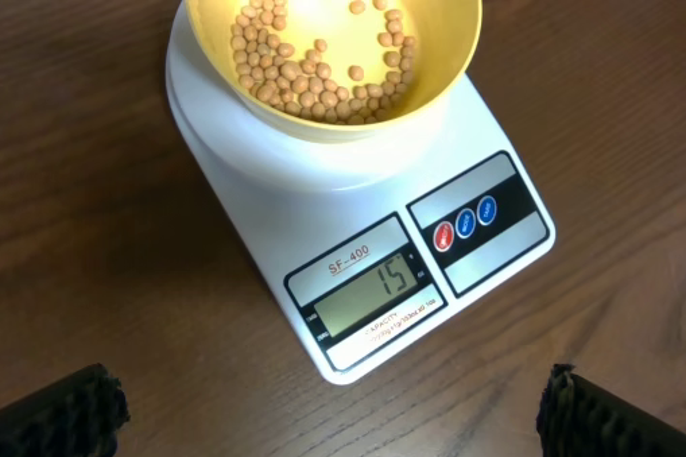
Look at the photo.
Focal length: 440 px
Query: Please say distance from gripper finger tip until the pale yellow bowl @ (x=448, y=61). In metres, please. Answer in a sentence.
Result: The gap from the gripper tips to the pale yellow bowl @ (x=448, y=61) is around 0.154 metres.
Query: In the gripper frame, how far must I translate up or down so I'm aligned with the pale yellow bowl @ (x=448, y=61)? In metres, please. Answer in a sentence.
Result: For the arm to point straight at the pale yellow bowl @ (x=448, y=61), its up/down shift in the gripper frame is 0.060 metres up.
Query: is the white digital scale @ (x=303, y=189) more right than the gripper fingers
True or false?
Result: False.
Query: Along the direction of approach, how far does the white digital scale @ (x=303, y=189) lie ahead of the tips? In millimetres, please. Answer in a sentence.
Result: For the fingertips to be even with the white digital scale @ (x=303, y=189), the arm must advance 134 millimetres.
